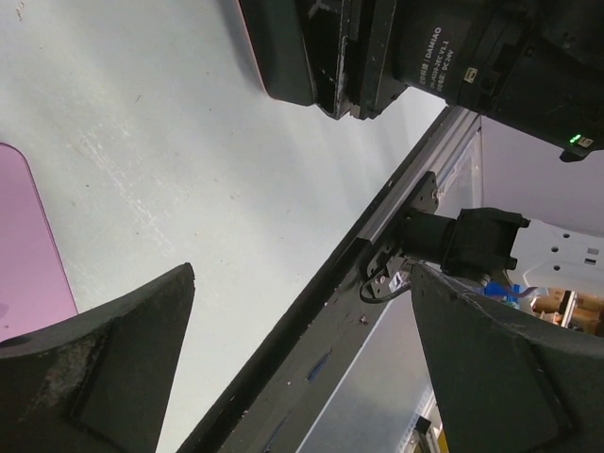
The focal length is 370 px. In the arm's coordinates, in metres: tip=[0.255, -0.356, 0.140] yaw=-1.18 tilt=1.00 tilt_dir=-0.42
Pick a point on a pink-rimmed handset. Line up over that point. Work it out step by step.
Pink-rimmed handset: at (36, 299)
Where the gripper would land: (147, 222)
Error right in the picture ≈ -0.067 m
Error up in the picture ≈ -0.028 m
Picture right, in the arm's axes = (cos(yaw), sin(yaw)) = (cos(-1.18), sin(-1.18)) = (0.381, -0.925)
Picture up, in the arm's axes = (-sin(yaw), cos(yaw)) = (0.925, 0.381)
Move = error right * picture right + error up * picture up = -0.067 * (0.381, -0.925) + (-0.028) * (0.925, 0.381) = (-0.051, 0.051) m
New position = tip + move = (0.255, -0.356) + (-0.051, 0.051) = (0.204, -0.305) m
Distance to move = sqrt((-0.051)^2 + 0.051^2) = 0.072 m
Lined up to begin with (within 0.02 m)? 0.072 >= 0.02, so no
